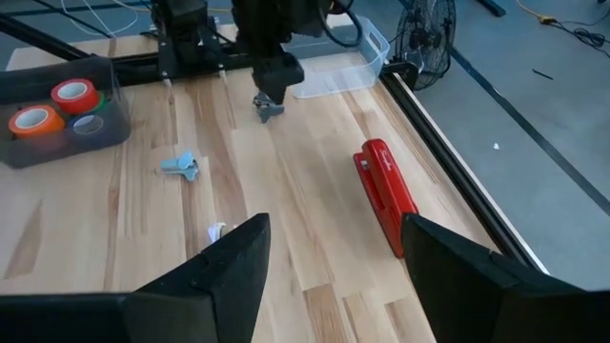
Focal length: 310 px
Which sits further from the lens, the spot at pixel 373,16 or the bin at 20,142? Reply in plain English. -> Farther: the spot at pixel 373,16
how far is the spot at pixel 583,84 from the bin at 20,142 in real life
(Unit: mm) Roughly is fine. Reply in plain English. -> Approximately 2930 millimeters.
distance from camera to the spot at pixel 583,84? (Unit: mm) Roughly is fine. Reply in plain English. -> 2123 millimeters.
How far would I have to move to get from the spot at pixel 422,130 to the spot at pixel 373,16 in a straight line? (Unit: mm) Roughly is fine. Reply in plain English. -> ~2272 millimeters
How far from the camera would you say the spot at pixel 422,130 is? (Unit: mm) Roughly is fine. Reply in plain English. -> Approximately 545 millimeters.
Please compute the straight-line distance between the spot at pixel 297,155 and the spot at pixel 237,115. (Unit: mm) Roughly is fine. Reply in plain English. -> About 144 millimeters, straight-line.
i need the depth for the spot at pixel 308,168
(Unit: mm) Roughly is fine. Reply in plain English. -> About 495 millimeters from the camera.
So how far is the spot at pixel 11,177 from the spot at pixel 308,168? (Unit: mm) Roughly is fine. Reply in plain English. -> Estimated: 451 millimeters.
